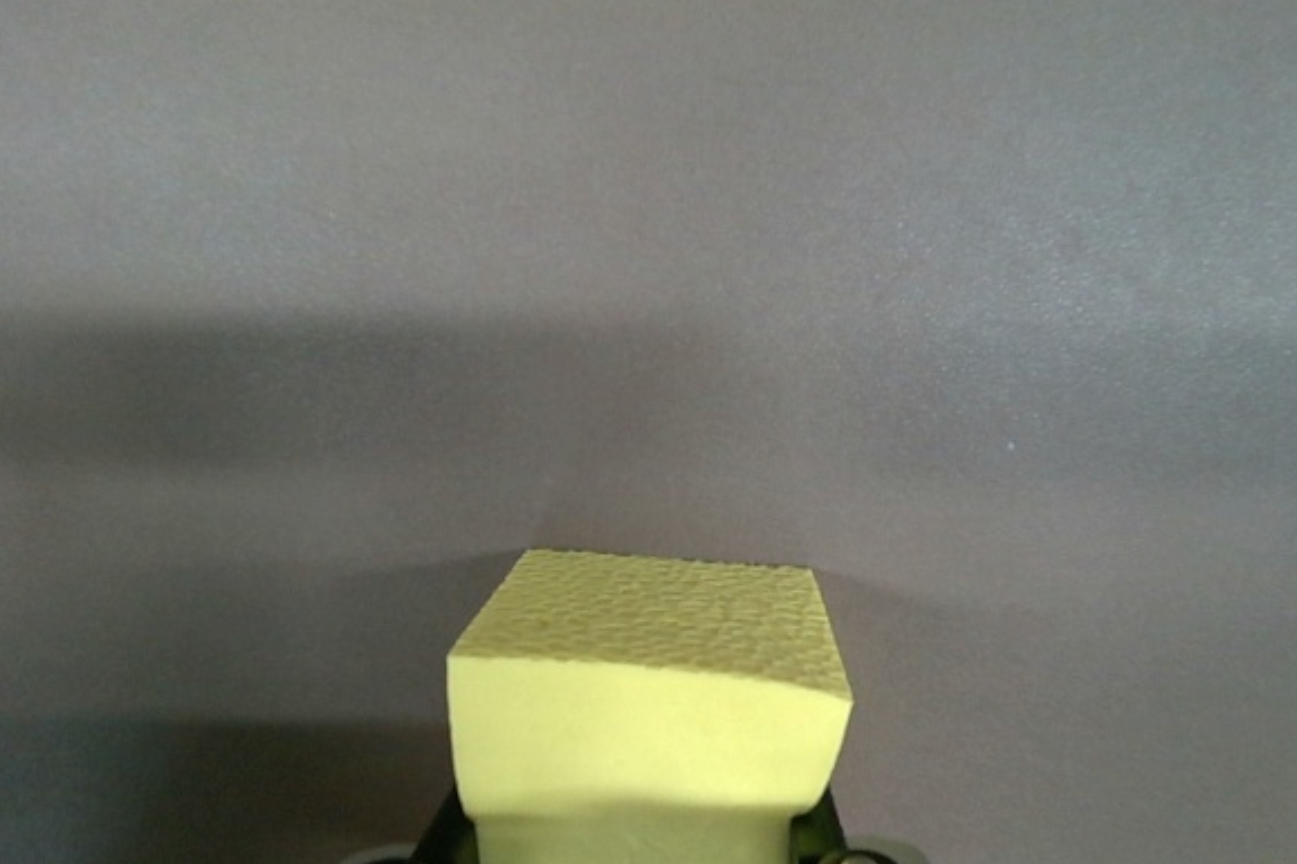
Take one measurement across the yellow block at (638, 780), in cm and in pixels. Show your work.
Actual size ≈ 5.5 cm
Edges: (458, 780), (826, 780)
Apparent size = 826 − 458 = 368 px
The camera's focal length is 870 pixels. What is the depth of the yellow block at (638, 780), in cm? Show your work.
Distance = focal length × actual size ÷ apparent size = 870 × 5.5 ÷ 368 = 13.0 cm
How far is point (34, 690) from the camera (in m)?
0.192
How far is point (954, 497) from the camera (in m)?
0.182
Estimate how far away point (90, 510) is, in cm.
18.5
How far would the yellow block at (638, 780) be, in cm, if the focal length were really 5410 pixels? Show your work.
Distance = focal length × actual size ÷ apparent size = 5410 × 5.5 ÷ 368 = 80.9 cm
